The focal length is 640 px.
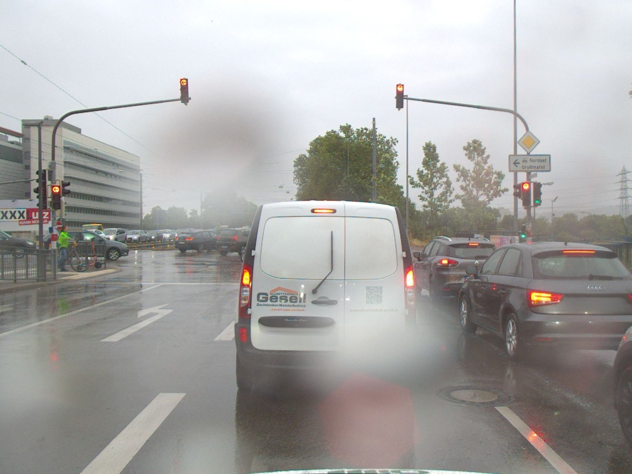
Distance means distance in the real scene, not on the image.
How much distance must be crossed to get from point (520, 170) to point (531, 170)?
441mm

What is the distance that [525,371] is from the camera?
23.9 ft

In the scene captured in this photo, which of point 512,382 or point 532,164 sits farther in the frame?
point 532,164

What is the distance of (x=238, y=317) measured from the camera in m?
5.65

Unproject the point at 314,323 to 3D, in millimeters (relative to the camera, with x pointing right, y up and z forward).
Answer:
(-12, -742, 5740)

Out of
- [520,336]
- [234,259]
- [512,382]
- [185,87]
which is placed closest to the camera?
[234,259]

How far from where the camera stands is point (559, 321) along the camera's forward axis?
7.15 metres

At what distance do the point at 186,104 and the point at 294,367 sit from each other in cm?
1852

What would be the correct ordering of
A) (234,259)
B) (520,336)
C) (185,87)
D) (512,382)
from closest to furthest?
1. (234,259)
2. (512,382)
3. (520,336)
4. (185,87)

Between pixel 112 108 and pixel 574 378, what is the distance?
19.9m

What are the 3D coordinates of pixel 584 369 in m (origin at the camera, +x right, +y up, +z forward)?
(3.02, -1.42, 7.06)

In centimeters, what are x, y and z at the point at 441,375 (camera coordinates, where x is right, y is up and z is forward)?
(112, -119, 570)

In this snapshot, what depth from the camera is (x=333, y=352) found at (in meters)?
5.71

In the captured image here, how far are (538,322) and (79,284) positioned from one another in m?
19.8

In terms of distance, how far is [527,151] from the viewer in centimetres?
2292

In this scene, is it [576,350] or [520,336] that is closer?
[576,350]

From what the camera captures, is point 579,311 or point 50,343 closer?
point 579,311

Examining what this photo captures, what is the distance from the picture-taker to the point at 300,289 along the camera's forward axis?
5.76m

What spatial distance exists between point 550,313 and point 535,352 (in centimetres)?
46

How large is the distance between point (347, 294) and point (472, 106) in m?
18.8

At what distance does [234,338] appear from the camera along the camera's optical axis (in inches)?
226

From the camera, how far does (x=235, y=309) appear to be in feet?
19.2

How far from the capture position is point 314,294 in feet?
18.8
